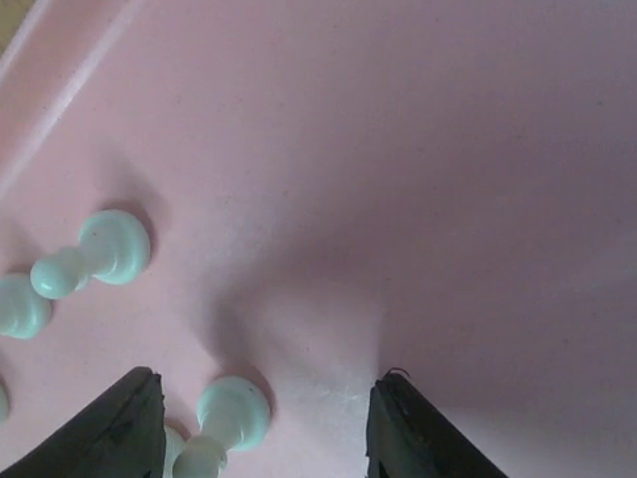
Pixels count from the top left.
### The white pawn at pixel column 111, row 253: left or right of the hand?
left

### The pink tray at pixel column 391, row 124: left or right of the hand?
right

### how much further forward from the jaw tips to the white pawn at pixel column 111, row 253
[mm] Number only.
16

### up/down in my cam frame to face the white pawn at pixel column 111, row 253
up

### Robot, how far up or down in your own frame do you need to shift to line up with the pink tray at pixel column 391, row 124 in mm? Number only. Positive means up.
48

